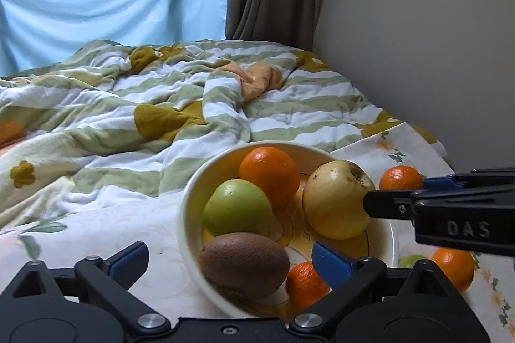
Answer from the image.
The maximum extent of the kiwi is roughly 63 millimetres.
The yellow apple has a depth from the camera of 205 millimetres.
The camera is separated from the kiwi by 167 millimetres.
